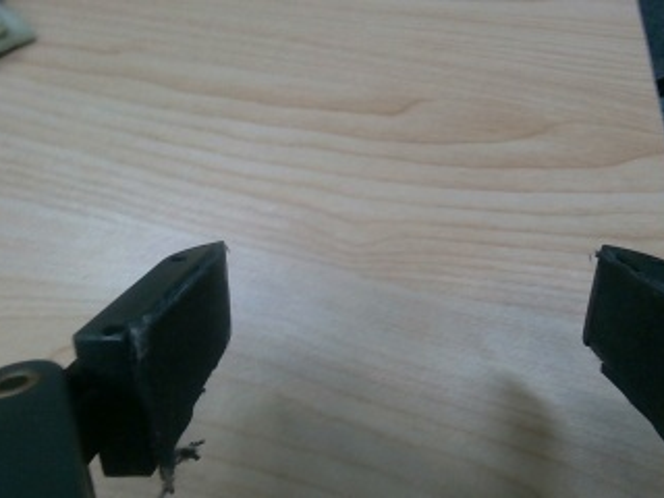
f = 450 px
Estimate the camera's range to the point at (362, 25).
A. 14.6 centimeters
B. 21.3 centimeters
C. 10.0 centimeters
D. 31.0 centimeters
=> B. 21.3 centimeters
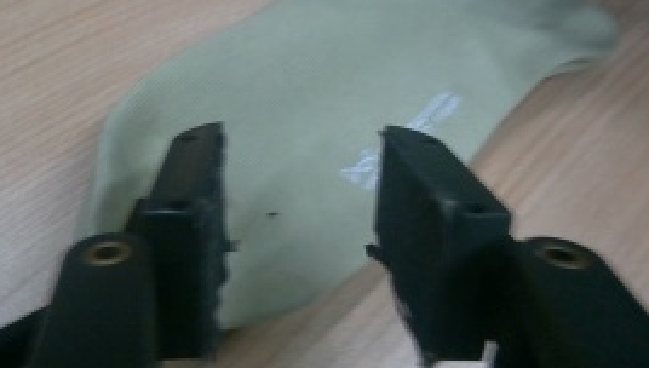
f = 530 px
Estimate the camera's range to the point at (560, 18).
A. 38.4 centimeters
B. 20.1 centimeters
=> B. 20.1 centimeters
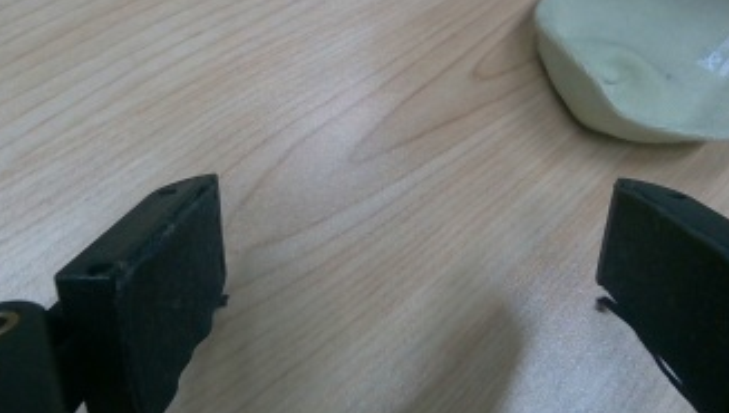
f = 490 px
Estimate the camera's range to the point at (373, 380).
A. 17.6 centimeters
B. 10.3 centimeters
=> B. 10.3 centimeters
